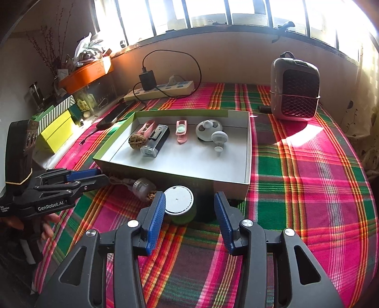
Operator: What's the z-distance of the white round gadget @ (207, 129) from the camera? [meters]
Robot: Approx. 0.234m
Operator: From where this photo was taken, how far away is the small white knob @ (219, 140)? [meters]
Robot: Approx. 0.215m
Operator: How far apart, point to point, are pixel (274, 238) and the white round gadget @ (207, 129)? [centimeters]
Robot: Approx. 19.6cm
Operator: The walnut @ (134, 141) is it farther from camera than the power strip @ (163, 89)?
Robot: No
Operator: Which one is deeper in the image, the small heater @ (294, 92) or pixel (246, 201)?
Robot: The small heater @ (294, 92)
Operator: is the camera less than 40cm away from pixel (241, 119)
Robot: Yes
